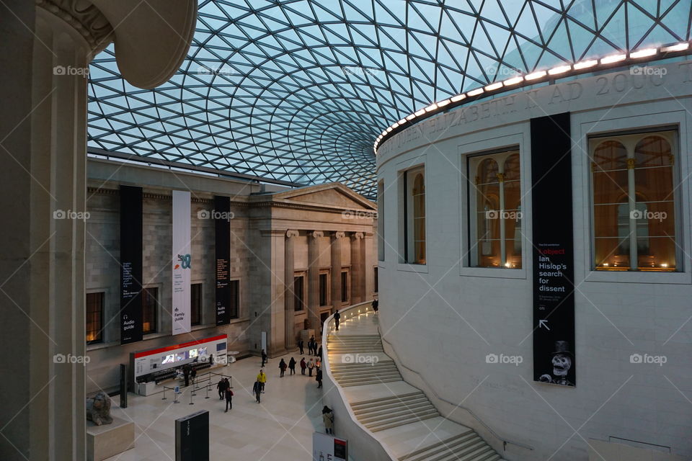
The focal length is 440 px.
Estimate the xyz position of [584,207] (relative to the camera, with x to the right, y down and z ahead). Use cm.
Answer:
(874, -86, 1614)

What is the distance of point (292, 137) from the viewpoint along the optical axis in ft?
150

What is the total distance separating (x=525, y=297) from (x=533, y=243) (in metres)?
2.14

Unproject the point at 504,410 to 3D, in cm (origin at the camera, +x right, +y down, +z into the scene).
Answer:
(637, 724, 1764)

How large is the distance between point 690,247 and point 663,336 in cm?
306

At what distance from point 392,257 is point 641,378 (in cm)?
1288

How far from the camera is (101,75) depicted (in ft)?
96.1

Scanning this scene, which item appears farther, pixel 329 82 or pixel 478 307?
pixel 329 82

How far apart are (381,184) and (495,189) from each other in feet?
31.7

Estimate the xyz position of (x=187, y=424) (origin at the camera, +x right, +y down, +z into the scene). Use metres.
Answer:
(-4.09, 5.00, 11.32)

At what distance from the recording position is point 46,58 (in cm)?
408

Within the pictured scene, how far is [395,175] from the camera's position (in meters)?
24.7

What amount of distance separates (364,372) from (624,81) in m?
17.4

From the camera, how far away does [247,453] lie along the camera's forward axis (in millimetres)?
17219

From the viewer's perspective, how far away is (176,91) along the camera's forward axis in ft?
110

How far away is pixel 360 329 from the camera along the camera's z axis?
31312mm

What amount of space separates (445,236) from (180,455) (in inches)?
544

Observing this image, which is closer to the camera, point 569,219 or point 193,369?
point 569,219

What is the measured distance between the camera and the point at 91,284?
80.4 feet

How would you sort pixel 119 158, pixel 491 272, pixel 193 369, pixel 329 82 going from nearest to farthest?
pixel 491 272, pixel 193 369, pixel 329 82, pixel 119 158

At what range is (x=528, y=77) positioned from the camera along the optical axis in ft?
58.6

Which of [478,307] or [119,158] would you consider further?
[119,158]

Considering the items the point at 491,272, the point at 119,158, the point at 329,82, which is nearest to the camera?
the point at 491,272
